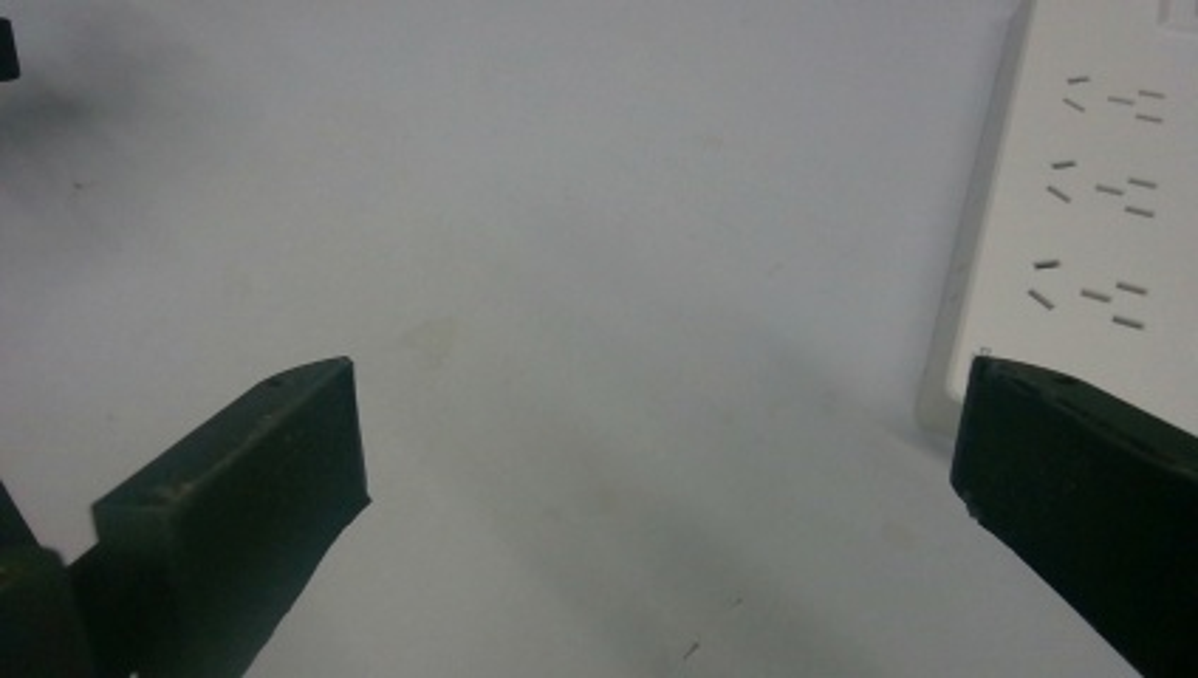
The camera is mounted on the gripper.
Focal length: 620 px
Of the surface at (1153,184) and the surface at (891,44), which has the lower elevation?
the surface at (891,44)
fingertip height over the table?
0.091m
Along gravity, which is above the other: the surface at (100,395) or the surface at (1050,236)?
the surface at (1050,236)
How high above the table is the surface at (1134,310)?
0.024m
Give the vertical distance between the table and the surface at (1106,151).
0.024m
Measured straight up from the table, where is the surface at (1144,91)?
0.024m
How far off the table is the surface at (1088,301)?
0.024m
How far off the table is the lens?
0.194m
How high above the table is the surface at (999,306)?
0.024m
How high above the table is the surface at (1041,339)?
0.024m
